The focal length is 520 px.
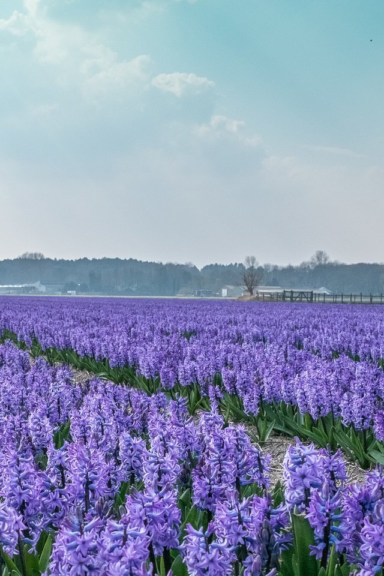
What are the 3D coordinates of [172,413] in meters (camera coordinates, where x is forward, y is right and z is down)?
(3.73, -0.14, 0.90)

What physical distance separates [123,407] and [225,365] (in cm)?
388

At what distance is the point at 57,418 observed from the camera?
4656 millimetres

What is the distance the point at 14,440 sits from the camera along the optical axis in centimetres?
359

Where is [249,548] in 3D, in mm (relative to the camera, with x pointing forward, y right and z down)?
(2004, 220, 1002)

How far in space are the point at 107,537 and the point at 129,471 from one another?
160cm

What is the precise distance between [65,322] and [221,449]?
13.8 metres

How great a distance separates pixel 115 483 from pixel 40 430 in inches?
38.5

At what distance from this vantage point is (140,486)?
10.7 feet

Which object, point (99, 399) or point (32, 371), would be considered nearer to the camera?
point (99, 399)

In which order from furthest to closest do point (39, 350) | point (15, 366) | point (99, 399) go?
1. point (39, 350)
2. point (15, 366)
3. point (99, 399)

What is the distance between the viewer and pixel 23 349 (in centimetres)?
1439

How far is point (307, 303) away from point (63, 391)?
3527cm

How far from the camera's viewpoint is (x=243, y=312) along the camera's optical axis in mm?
21500

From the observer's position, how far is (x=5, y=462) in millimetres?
2590

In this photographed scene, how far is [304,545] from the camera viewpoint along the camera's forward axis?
2279 millimetres

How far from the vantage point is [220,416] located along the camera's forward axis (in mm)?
3520

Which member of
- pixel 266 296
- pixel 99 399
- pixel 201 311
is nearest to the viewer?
pixel 99 399

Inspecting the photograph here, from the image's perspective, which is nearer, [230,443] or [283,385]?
[230,443]

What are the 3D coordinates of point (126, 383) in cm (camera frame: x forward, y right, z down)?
(908, -114, 167)

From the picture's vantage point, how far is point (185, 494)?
9.55ft

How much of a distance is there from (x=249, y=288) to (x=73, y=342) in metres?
59.7

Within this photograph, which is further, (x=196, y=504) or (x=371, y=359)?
(x=371, y=359)
